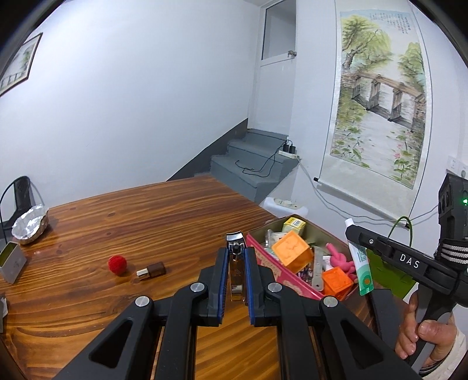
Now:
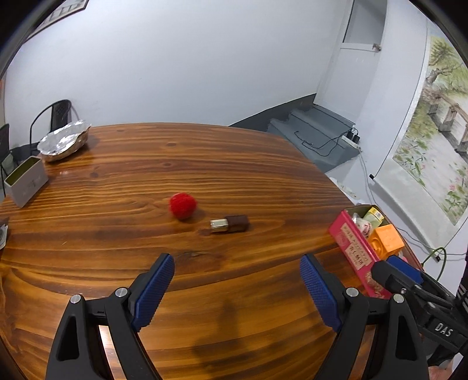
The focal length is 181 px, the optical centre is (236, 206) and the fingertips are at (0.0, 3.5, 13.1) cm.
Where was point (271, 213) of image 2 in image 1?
[190, 254]
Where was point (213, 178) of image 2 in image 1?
[143, 236]
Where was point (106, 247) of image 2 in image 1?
[75, 302]
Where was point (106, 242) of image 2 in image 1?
[75, 299]
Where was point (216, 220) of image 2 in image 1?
[140, 270]
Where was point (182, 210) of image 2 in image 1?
[116, 268]
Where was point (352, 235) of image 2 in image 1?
[259, 253]
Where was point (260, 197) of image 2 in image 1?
[181, 242]
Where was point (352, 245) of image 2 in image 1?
[262, 262]
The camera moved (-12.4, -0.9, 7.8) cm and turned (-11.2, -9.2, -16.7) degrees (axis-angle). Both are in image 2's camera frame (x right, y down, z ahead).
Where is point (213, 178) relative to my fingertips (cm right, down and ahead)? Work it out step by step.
Match in image 1: (143, 236)
Lens distortion: too large to triangulate
Estimated depth ~ 37.6 cm
Right of the camera = (x - centre x) * depth / focal length = (213 - 236) * 37.6 / 181 = -4.8 cm
Down from the camera = (y - centre y) * depth / focal length = (178 - 206) * 37.6 / 181 = -5.8 cm
From the fingertips = (right, down, depth) - fingertips = (-4.8, -5.8, 37.6) - (0.0, 3.5, 13.1) = (-4.8, -9.3, 24.5) cm
Would closing now pinch that exact spot? no
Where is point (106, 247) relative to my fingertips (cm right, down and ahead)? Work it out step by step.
Match in image 1: (75, 302)
Lens distortion: too large to triangulate
Estimated depth ~ 19.7 cm
Right of the camera ~ -18.1 cm
Down from the camera ~ 5.7 cm
From the fingertips = (right, down, depth) - fingertips = (-18.1, 5.7, 19.7) - (0.0, 3.5, 13.1) = (-18.1, 2.2, 6.6) cm
Would closing now pinch that exact spot? no
